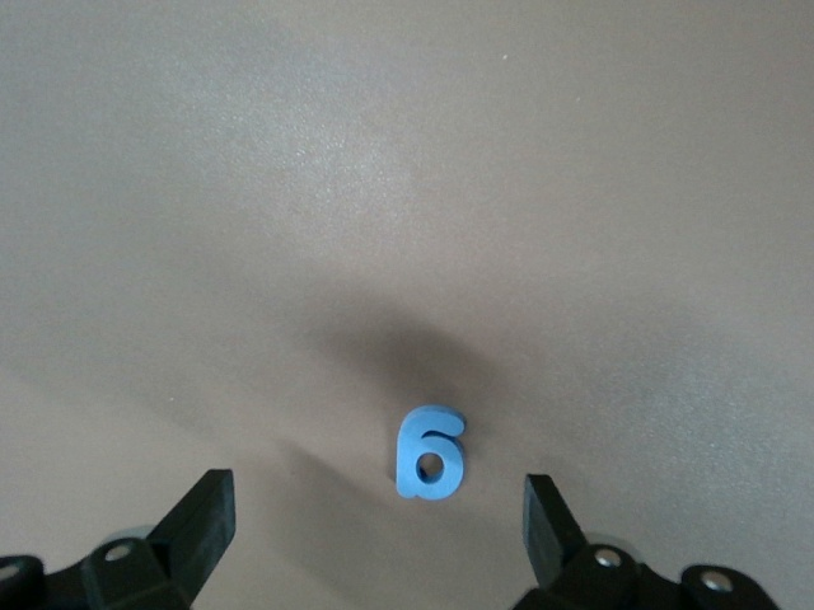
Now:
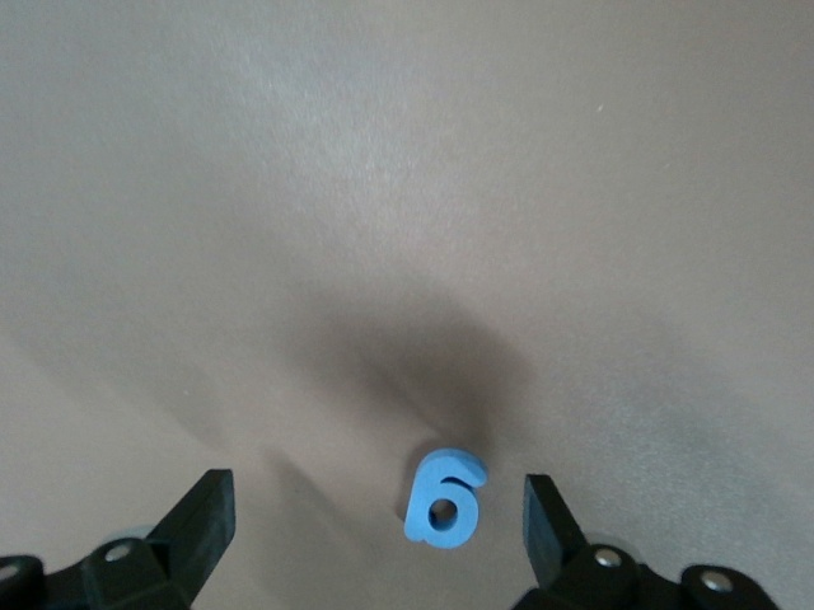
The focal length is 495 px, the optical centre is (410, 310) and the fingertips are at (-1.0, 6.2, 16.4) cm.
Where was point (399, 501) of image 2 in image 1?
[388, 463]
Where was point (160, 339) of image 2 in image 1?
[138, 352]
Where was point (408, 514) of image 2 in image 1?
[398, 472]
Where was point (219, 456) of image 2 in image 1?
[216, 449]
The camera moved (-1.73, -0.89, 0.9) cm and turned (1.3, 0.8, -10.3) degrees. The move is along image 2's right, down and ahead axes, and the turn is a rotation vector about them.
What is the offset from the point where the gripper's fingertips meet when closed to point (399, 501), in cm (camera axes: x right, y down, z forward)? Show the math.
In image 1: (388, 463)
Lens distortion: small
Without the rotation = (388, 463) rotated by (-1.3, -0.8, 10.3) degrees = (353, 468)
Disparity in x = 353 - 399 = -46 px
Pixels from centre = 353 - 410 = -57 px
Depth = (focal length · move right - pixels from centre · move ahead) / disparity = (495 · (-1.73) - (-57) · 0.9) / (-46) = (-856.35 - (-51.3)) / (-46) = -805.05 / (-46) = 17.5 cm
Right of the camera = (x - centre x) · depth / focal length = (399 - 410) · 17.5 / 495 = -0.4 cm
Down from the camera = (y - centre y) · depth / focal length = (501 - 310) · 17.5 / 495 = 6.8 cm
From the fingertips = (right, down, depth) - fingertips = (-0.4, 6.8, 17.5) - (-1.0, 6.2, 16.4) = (0.6, 0.6, 1.1) cm
Would the fingertips close on that exact spot? maybe
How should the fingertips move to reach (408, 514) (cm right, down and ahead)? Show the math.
In image 1: (398, 472)
Lens distortion: small
Without the rotation = (398, 472) rotated by (-1.3, -0.8, 10.3) degrees = (361, 479)
Disparity in x = 361 - 408 = -47 px
Pixels from centre = 361 - 410 = -49 px
Depth = (focal length · move right - pixels from centre · move ahead) / disparity = (495 · (-1.73) - (-49) · 0.9) / (-47) = (-856.35 - (-44.1)) / (-47) = -812.25 / (-47) = 17.3 cm
Right of the camera = (x - centre x) · depth / focal length = (408 - 410) · 17.3 / 495 = -0.1 cm
Down from the camera = (y - centre y) · depth / focal length = (514 - 310) · 17.3 / 495 = 7.1 cm
From the fingertips = (right, down, depth) - fingertips = (-0.1, 7.1, 17.3) - (-1.0, 6.2, 16.4) = (0.9, 0.9, 0.9) cm
Would the fingertips close on that exact spot? maybe
